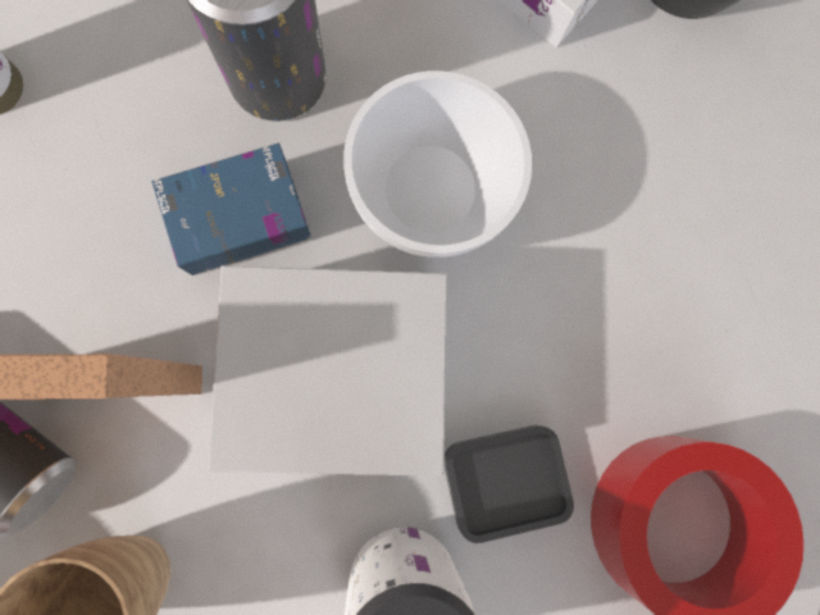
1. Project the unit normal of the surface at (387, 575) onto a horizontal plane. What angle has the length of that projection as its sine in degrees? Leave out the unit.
90
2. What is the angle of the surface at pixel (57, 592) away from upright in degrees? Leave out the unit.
8
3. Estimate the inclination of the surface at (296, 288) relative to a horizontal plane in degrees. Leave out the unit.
0
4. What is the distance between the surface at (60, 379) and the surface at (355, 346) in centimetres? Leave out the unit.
14
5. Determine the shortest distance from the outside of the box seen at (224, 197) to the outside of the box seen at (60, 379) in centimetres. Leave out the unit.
6
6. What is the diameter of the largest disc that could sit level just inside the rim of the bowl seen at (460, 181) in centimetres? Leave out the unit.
10
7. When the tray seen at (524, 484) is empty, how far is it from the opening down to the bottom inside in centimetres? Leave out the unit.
1
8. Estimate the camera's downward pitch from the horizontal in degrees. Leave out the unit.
82
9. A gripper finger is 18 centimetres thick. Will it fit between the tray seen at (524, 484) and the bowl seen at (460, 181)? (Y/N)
N
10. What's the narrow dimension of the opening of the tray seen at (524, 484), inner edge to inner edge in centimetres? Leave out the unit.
5
